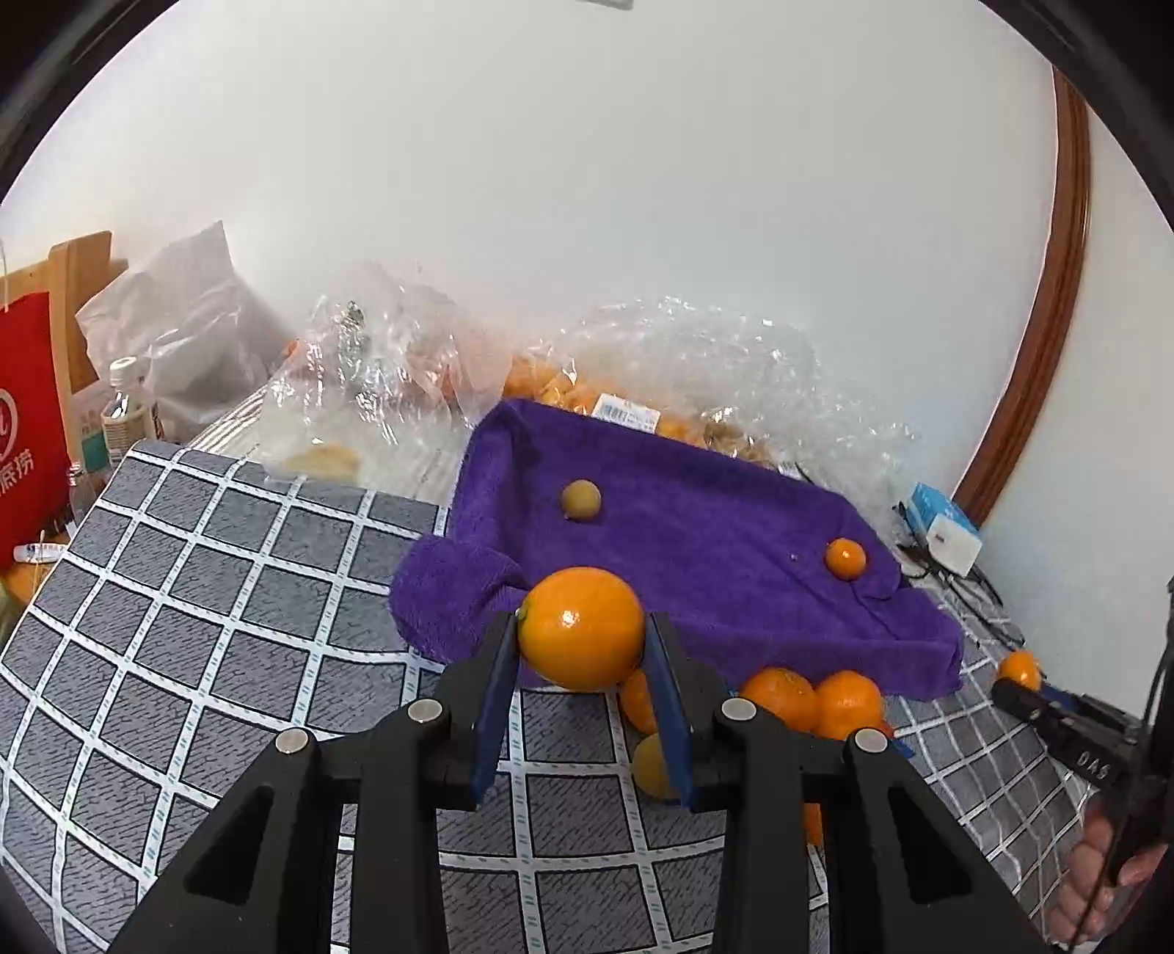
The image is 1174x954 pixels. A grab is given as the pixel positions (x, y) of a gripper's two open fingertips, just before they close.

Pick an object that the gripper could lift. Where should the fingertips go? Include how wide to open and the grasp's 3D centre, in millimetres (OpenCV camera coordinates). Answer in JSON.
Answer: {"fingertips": [[540, 495], [614, 520]], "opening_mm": 49, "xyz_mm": [-1, -1, 281]}

